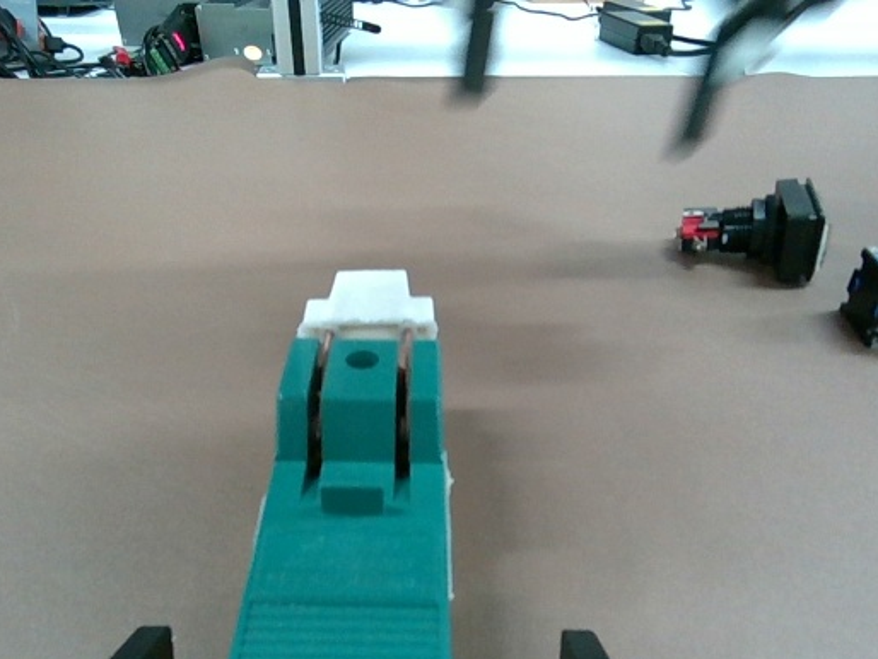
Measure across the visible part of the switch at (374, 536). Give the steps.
Real size ≈ 4.3 cm
Endpoints: (255, 536), (450, 536)
Size in pixels = 450 − 255 = 195 px
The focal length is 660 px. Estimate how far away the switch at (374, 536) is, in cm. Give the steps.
Distance from the camera = focal length × real size ÷ size in pixels = 660 × 4.3 ÷ 195 = 14.6 cm
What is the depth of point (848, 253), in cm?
33.3
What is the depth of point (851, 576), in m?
0.177
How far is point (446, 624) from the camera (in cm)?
13.1
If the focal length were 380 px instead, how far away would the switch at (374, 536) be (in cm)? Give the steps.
Distance from the camera = focal length × real size ÷ size in pixels = 380 × 4.3 ÷ 195 = 8.4 cm
